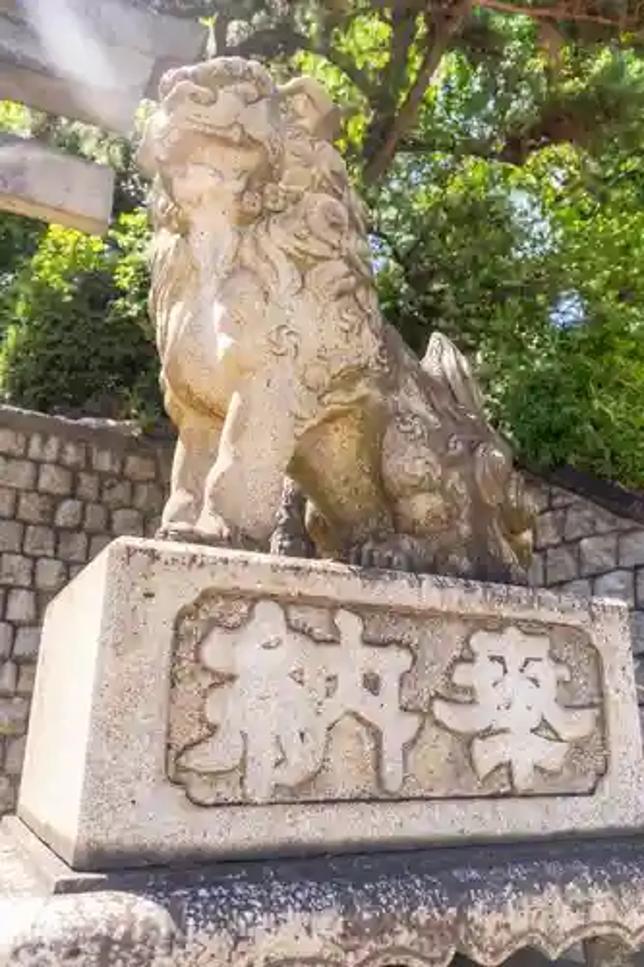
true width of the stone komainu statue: 0.53m.
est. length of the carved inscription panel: 0.71m.
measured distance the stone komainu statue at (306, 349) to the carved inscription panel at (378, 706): 0.68m.
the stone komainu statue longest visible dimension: 1.05m.
